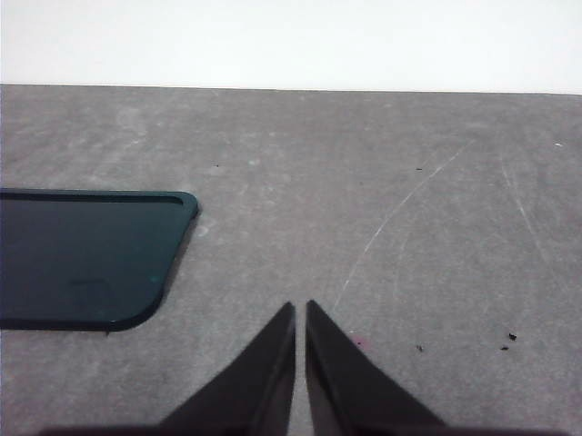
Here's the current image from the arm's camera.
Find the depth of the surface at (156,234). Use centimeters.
33.9 cm.
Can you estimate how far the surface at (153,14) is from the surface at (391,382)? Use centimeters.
68.3 cm.
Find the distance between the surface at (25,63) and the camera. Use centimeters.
66.3 cm.
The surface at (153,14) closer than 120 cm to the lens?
Yep.
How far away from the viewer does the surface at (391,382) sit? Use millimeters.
78 mm.
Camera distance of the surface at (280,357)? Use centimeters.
8.9 cm.
